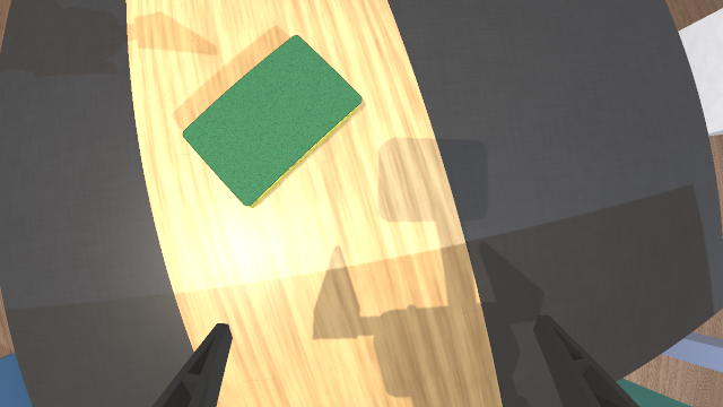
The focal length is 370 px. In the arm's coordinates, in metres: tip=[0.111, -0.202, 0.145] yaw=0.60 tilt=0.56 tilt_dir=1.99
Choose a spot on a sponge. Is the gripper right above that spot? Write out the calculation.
Sponge: at (272, 120)
Where the gripper would land: (335, 265)
Gap right in the picture ≈ -0.046 m
Gap up in the picture ≈ 0.102 m
Picture right, in the arm's axes = (cos(yaw), sin(yaw)) = (cos(0.60), sin(0.60)) = (0.825, 0.565)
Picture up, in the arm's axes = (-sin(yaw), cos(yaw)) = (-0.565, 0.825)
Move = gap right × picture right + gap up × picture up = -0.046 × (0.825, 0.565) + 0.102 × (-0.565, 0.825) = (-0.096, 0.058) m
Goal = tip + move = (0.111, -0.202) + (-0.096, 0.058) = (0.015, -0.144) m
Distance to move = √((-0.096)² + 0.058²) = 0.112 m
Lined up (within 0.02 m)? 0.112 ≥ 0.02, so no
